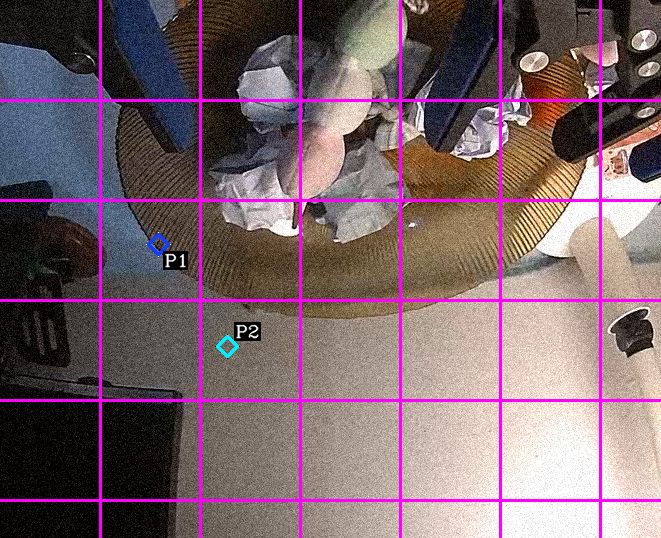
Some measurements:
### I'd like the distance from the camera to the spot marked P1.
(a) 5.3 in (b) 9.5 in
b

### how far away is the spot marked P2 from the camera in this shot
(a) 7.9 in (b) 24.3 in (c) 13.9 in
c

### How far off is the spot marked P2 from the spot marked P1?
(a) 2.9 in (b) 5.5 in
b

